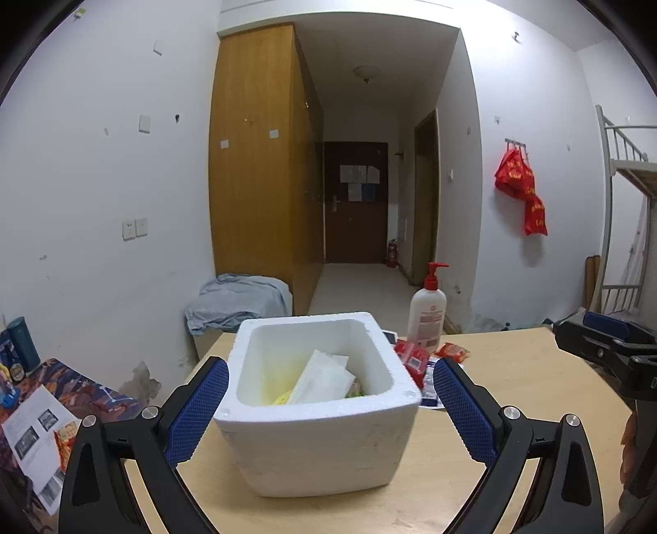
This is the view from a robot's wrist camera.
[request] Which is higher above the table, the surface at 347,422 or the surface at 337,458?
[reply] the surface at 347,422
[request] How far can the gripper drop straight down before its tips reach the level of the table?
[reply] approximately 238 mm
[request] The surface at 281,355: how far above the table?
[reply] approximately 119 mm
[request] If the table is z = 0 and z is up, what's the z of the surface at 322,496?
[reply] approximately 0 mm
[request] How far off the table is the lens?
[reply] approximately 312 mm
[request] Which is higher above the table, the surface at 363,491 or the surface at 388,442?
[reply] the surface at 388,442
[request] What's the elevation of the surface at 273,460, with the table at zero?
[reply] approximately 101 mm
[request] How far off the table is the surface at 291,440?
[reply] approximately 135 mm
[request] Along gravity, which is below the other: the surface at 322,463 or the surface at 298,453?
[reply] the surface at 322,463
